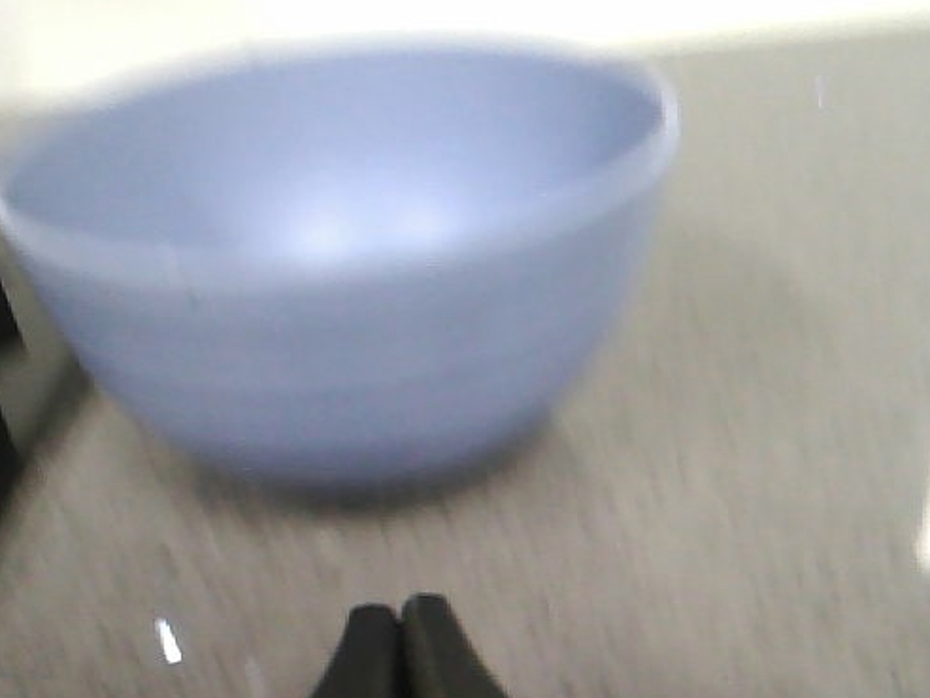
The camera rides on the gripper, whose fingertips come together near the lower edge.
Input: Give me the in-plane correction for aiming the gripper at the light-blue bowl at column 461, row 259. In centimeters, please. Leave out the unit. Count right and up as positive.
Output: [+0.9, +4.4]
